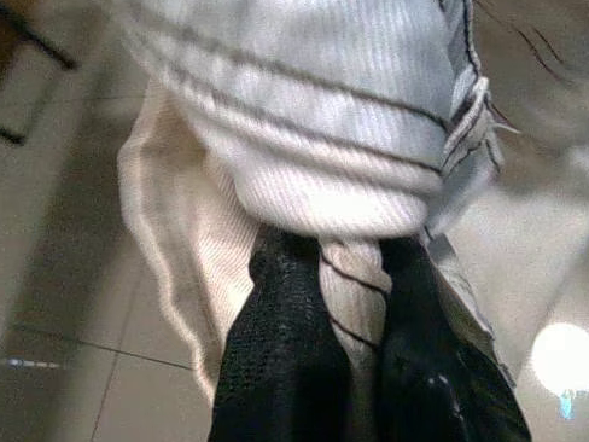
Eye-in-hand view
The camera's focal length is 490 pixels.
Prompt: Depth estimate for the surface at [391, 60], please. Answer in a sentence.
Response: Relative to the camera, the surface at [391, 60] sits at a depth of 5.9 cm.

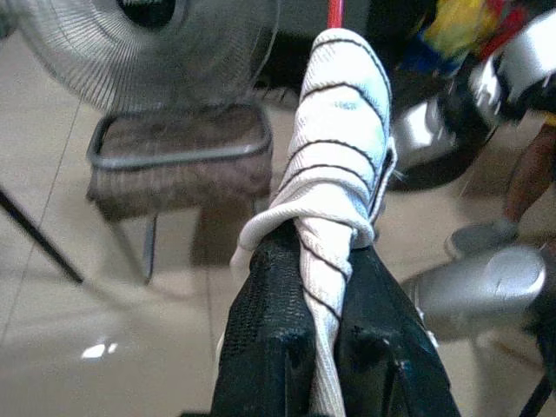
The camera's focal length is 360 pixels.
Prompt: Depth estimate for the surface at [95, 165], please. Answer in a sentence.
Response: Relative to the camera, the surface at [95, 165] sits at a depth of 77.7 cm.

